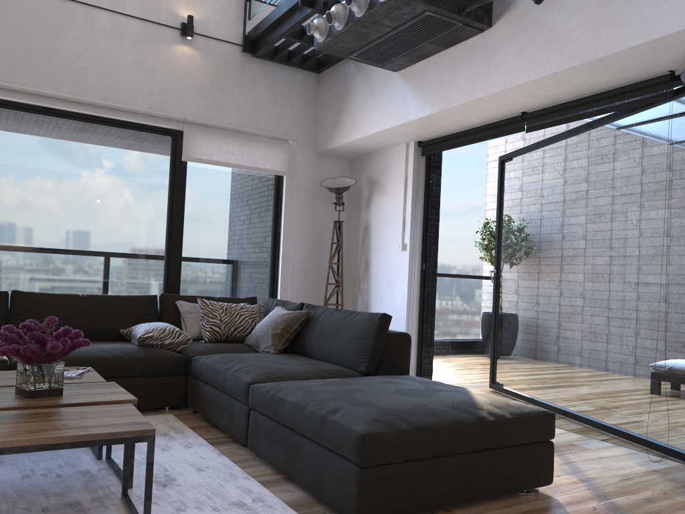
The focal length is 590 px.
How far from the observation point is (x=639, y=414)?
3510mm

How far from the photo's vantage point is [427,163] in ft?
16.3

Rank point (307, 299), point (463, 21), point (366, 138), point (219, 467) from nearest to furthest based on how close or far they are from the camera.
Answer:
point (219, 467) < point (463, 21) < point (366, 138) < point (307, 299)

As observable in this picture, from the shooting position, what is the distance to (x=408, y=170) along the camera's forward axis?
498cm

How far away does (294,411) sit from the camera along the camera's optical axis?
2.45 meters

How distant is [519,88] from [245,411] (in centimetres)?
241

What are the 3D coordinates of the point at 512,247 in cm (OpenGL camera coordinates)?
(143, 16, -500)

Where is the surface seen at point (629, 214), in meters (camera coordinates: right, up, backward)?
(1.78, 0.32, -3.68)

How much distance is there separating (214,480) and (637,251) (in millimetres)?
2765

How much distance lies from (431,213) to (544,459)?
112 inches

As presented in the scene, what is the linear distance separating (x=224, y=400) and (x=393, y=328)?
217cm

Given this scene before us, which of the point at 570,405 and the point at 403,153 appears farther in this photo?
the point at 403,153

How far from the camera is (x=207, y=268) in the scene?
5.12m

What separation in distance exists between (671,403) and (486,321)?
434 centimetres

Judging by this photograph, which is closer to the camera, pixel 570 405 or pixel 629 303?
pixel 629 303

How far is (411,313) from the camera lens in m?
4.92

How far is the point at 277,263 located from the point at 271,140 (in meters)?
1.10

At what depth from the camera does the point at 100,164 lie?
184 inches

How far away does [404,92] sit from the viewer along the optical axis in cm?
441

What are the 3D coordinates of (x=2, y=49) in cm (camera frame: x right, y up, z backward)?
(-243, 155, -425)

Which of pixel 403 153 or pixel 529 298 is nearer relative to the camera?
pixel 529 298

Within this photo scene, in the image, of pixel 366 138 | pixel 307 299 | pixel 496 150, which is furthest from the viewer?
pixel 496 150

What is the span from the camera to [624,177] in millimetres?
3741
